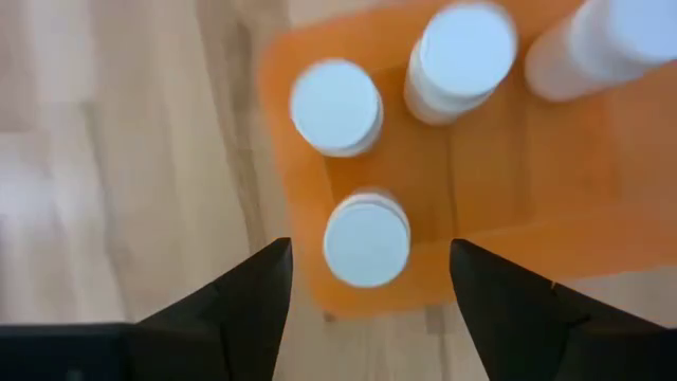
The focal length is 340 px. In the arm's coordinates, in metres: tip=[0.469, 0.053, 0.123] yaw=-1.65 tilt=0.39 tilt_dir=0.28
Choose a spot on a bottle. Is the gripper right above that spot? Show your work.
Bottle: pixel (367, 234)
Where the gripper would land: (377, 240)
Error right in the image ≈ -0.003 m
Error up in the image ≈ 0.003 m
Image right, in the arm's axes = (cos(yaw), sin(yaw)) = (cos(-1.65), sin(-1.65)) = (-0.079, -0.997)
Image up, in the arm's axes = (-sin(yaw), cos(yaw)) = (0.997, -0.079)
Move = error right × image right + error up × image up = -0.003 × (-0.079, -0.997) + 0.003 × (0.997, -0.079) = (0.003, 0.003) m
Target = tip + move = (0.469, 0.053) + (0.003, 0.003) = (0.472, 0.056) m
Distance to move = √(0.003² + 0.003²) = 0.004 m
Lined up (within 0.02 m)? 0.004 < 0.02, so yes
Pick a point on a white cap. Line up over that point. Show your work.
White cap: pixel (334, 106)
Where the gripper would land: (377, 240)
Error right in the image ≈ -0.016 m
Error up in the image ≈ 0.055 m
Image right, in the arm's axes = (cos(yaw), sin(yaw)) = (cos(-1.65), sin(-1.65)) = (-0.079, -0.997)
Image up, in the arm's axes = (-sin(yaw), cos(yaw)) = (0.997, -0.079)
Move = error right × image right + error up × image up = -0.016 × (-0.079, -0.997) + 0.055 × (0.997, -0.079) = (0.056, 0.012) m
Target = tip + move = (0.469, 0.053) + (0.056, 0.012) = (0.525, 0.065) m
Distance to move = √(0.056² + 0.012²) = 0.057 m
Lined up to begin with (within 0.02 m)? 0.057 ≥ 0.02, so no
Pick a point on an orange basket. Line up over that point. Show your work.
Orange basket: pixel (542, 180)
Where the gripper would land: (377, 240)
Error right in the image ≈ 0.094 m
Error up in the image ≈ 0.029 m
Image right, in the arm's axes = (cos(yaw), sin(yaw)) = (cos(-1.65), sin(-1.65)) = (-0.079, -0.997)
Image up, in the arm's axes = (-sin(yaw), cos(yaw)) = (0.997, -0.079)
Move = error right × image right + error up × image up = 0.094 × (-0.079, -0.997) + 0.029 × (0.997, -0.079) = (0.021, -0.096) m
Target = tip + move = (0.469, 0.053) + (0.021, -0.096) = (0.490, -0.043) m
Distance to move = √(0.021² + (-0.096)²) = 0.098 m
Lined up to begin with (within 0.02 m)? 0.098 ≥ 0.02, so no
